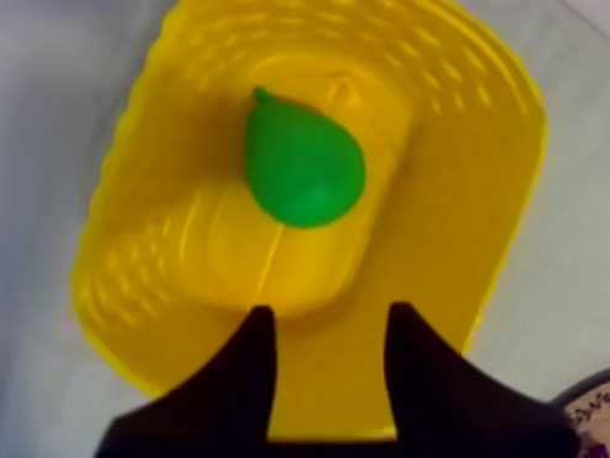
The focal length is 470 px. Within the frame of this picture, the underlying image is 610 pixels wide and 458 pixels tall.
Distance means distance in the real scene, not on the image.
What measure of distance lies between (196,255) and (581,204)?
0.949 ft

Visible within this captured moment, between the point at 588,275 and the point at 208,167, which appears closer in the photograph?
the point at 208,167

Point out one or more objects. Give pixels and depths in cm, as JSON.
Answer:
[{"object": "pear", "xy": [303, 154], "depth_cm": 24.0}]

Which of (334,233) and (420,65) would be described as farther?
(334,233)

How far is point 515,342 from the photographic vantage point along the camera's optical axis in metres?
0.33

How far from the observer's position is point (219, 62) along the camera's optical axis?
254mm

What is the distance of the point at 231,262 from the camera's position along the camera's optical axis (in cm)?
30.4

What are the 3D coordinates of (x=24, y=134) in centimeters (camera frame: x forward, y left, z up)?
(28.9, 20.1, 6.7)

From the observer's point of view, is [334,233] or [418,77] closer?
[418,77]

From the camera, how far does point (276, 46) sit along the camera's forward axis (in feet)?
0.89

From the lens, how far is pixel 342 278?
31.4cm

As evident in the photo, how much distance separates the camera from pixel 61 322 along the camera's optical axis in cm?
30.7

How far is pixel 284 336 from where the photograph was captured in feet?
1.02

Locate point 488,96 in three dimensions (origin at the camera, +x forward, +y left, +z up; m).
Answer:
(0.229, -0.097, 0.070)

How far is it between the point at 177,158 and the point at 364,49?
0.13 m

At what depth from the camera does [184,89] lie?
0.770 feet

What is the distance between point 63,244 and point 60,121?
0.282 ft

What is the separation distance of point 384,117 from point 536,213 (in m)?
0.14
